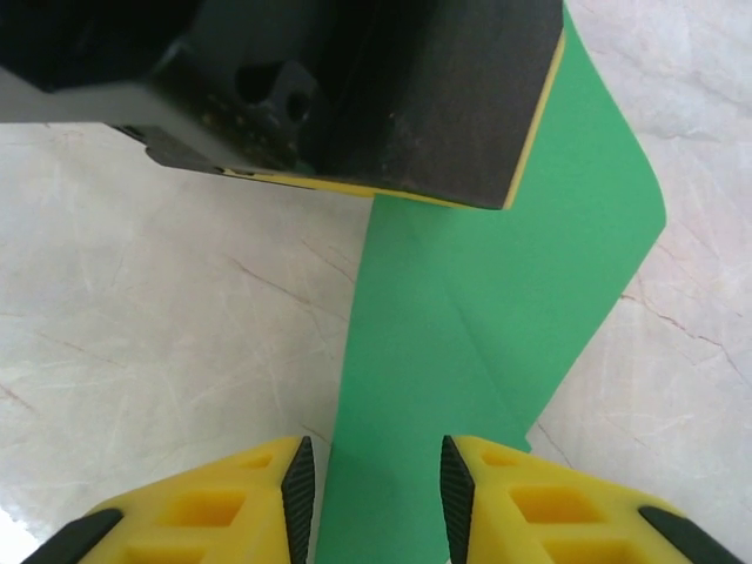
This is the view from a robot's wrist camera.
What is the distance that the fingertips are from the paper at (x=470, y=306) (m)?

The fingertips are 0.072 m from the paper at (x=470, y=306).

